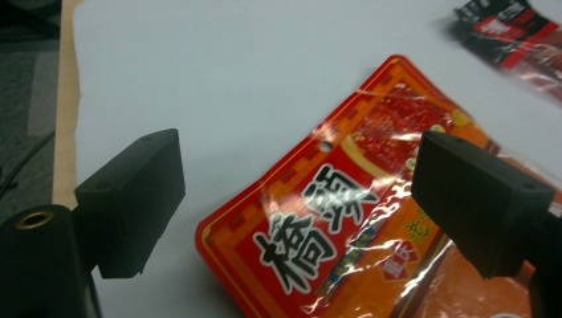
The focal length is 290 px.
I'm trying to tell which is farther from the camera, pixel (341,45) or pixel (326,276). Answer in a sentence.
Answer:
It's pixel (341,45).
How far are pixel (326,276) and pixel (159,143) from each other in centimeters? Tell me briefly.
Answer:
Around 8.7 cm.
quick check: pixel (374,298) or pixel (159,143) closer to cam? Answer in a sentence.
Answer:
I'd say pixel (159,143).
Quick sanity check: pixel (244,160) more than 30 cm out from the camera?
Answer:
nope
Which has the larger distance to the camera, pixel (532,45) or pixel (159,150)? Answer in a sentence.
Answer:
The farther one is pixel (532,45).
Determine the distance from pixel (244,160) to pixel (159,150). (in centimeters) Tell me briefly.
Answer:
Approximately 7.5 cm.
